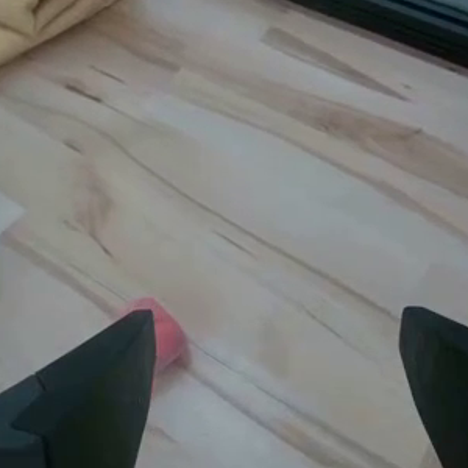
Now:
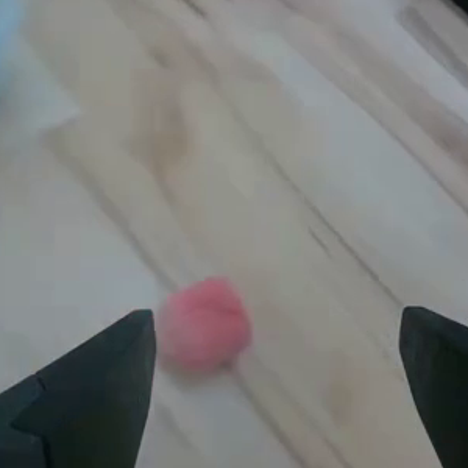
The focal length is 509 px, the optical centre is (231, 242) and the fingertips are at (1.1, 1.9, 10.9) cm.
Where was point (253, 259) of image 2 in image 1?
[185, 277]
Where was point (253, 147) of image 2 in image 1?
[165, 189]
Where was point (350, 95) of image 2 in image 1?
[237, 119]
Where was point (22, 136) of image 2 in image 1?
out of view
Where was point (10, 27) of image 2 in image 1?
out of view
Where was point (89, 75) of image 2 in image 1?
[23, 179]
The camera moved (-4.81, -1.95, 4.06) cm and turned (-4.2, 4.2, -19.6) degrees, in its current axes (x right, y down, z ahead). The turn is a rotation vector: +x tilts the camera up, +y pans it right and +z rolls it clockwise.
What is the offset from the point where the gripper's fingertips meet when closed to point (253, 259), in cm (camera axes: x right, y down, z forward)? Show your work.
Same point in image 1: (185, 277)
Lens distortion: small
Corrected for the turn = (185, 277) rotated by (4.2, -4.2, 19.6) degrees = (145, 217)
Shift in x = 145 - 253 = -108 px
Pixels from centre = 145 - 231 = -86 px
Depth = (focal length * move right - pixels from centre * move ahead) / shift = (509 * (-4.81) - (-86) * 4.06) / (-108) = (-2448.29 - (-349.16)) / (-108) = -2099.13 / (-108) = 19.4 cm
Right of the camera = (x - centre x) * depth / focal length = (253 - 231) * 19.4 / 509 = 0.8 cm
Down from the camera = (y - centre y) * depth / focal length = (259 - 242) * 19.4 / 509 = 0.6 cm
From the fingertips = (right, down, depth) - fingertips = (0.8, 0.6, 19.4) - (1.1, 1.9, 10.9) = (-0.3, -1.3, 8.5) cm
If I closed now, would that point be between the fingertips? no
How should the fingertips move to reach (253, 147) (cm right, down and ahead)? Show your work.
Same point in image 1: (165, 189)
Lens distortion: small
Corrected for the turn = (165, 189) rotated by (4.2, -4.2, 19.6) degrees = (155, 125)
Shift in x = 155 - 253 = -98 px
Pixels from centre = 155 - 231 = -76 px
Depth = (focal length * move right - pixels from centre * move ahead) / shift = (509 * (-4.81) - (-76) * 4.06) / (-98) = (-2448.29 - (-308.56)) / (-98) = -2139.73 / (-98) = 21.8 cm
Right of the camera = (x - centre x) * depth / focal length = (253 - 231) * 21.8 / 509 = 0.9 cm
Down from the camera = (y - centre y) * depth / focal length = (147 - 242) * 21.8 / 509 = -4.1 cm
From the fingertips = (right, down, depth) - fingertips = (0.9, -4.1, 21.8) - (1.1, 1.9, 10.9) = (-0.2, -6.0, 10.9) cm
If I closed now, would that point be between the fingertips? no
